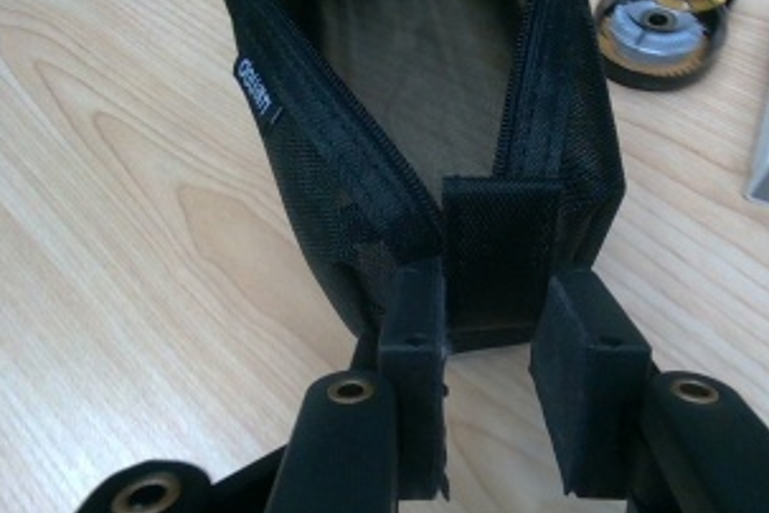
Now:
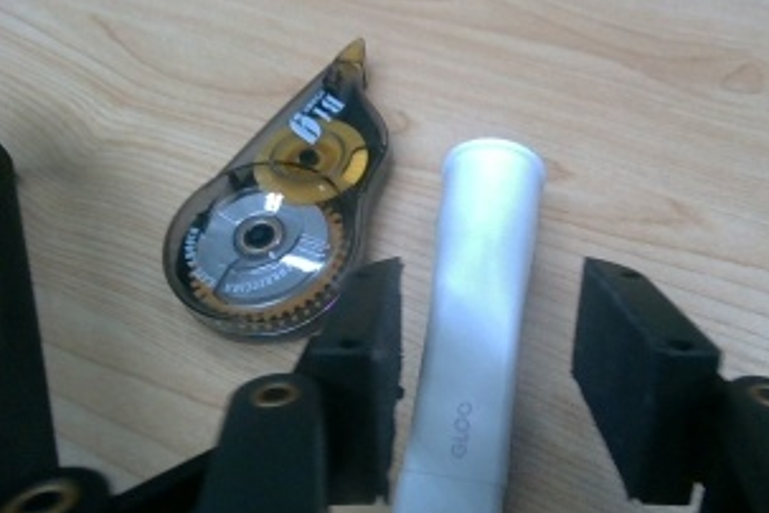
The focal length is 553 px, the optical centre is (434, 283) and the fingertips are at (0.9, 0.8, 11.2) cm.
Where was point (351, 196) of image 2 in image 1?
[720, 11]
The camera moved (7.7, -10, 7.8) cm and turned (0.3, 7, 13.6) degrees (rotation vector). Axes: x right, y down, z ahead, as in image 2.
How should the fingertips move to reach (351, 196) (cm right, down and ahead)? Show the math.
In image 1: (720, 11)
Lens distortion: small
With the camera's turn undone = (720, 11) rotated by (-0.3, -7, -13.6) degrees = (573, -22)
Parallax in x = 573 - 351 = 222 px
Pixels from centre = 573 - 434 = 139 px
Depth = (focal length * move right - pixels from centre * move ahead) / parallax = (553 * 7.7 - 139 * 7.8) / 222 = (4258.1 - 1084.2) / 222 = 3173.9 / 222 = 14.3 cm
Right of the camera = (x - centre x) * depth / focal length = (351 - 434) * 14.3 / 553 = -2.1 cm
Down from the camera = (y - centre y) * depth / focal length = (196 - 283) * 14.3 / 553 = -2.2 cm
From the fingertips = (right, down, depth) - fingertips = (-2.1, -2.2, 14.3) - (0.9, 0.8, 11.2) = (-3.0, -3.0, 3.1) cm
Between the fingers? no
